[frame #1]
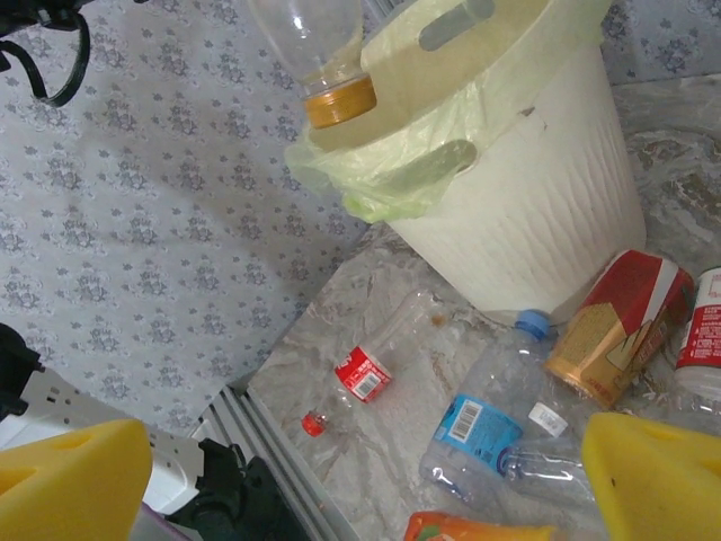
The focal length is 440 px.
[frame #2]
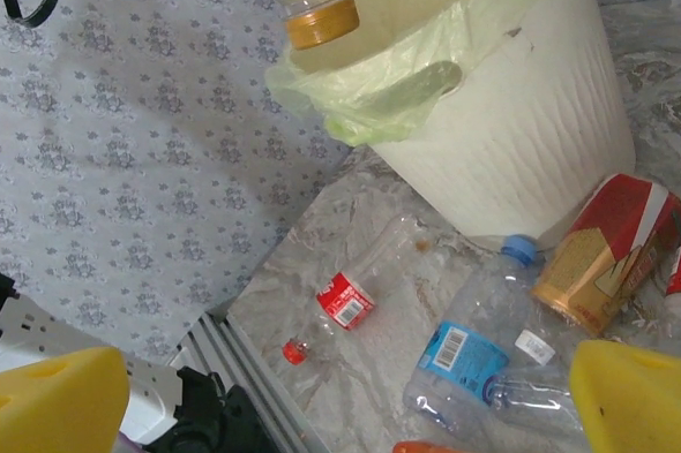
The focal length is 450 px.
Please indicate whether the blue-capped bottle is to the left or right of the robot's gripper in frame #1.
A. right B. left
A. right
